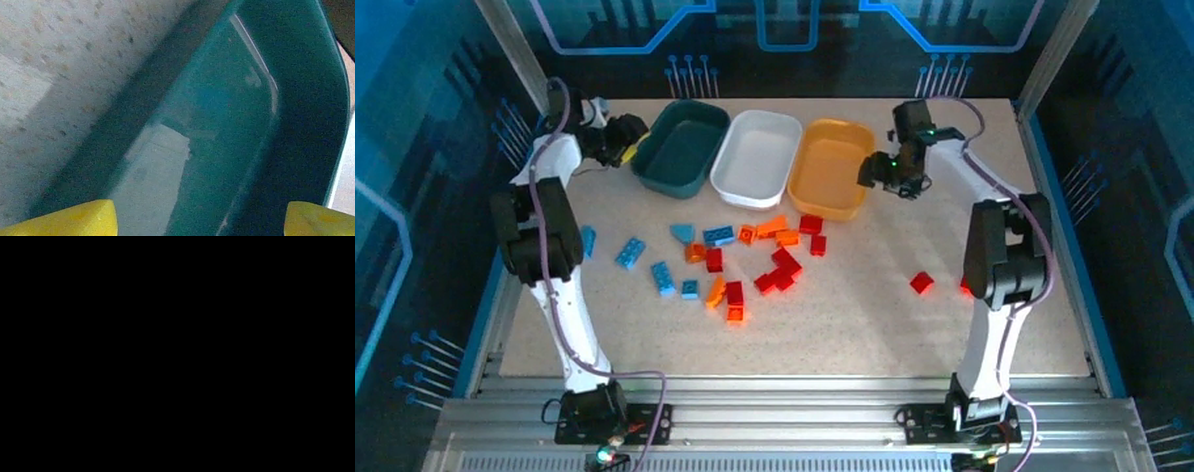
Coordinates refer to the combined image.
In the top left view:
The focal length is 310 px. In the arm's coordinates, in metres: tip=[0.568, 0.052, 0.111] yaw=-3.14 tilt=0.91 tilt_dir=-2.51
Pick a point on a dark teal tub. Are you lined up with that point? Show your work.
Dark teal tub: at (260, 113)
Going straight down, the gripper lands at: (77, 173)
Offset right in the picture: about 0.157 m
Offset up in the picture: about 0.028 m
Picture right, in the arm's axes = (cos(yaw), sin(yaw)) = (cos(-3.14), sin(-3.14)) = (-1.000, -0.002)
Picture up, in the arm's axes = (-sin(yaw), cos(yaw)) = (0.002, -1.000)
Move = offset right * picture right + offset up * picture up = 0.157 * (-1.000, -0.002) + 0.028 * (0.002, -1.000) = (-0.157, -0.028) m
Goal = tip + move = (0.568, 0.052) + (-0.157, -0.028) = (0.411, 0.024) m
Distance to move = sqrt((-0.157)^2 + (-0.028)^2) = 0.159 m
Lined up (within 0.02 m)? 0.159 >= 0.02, so no
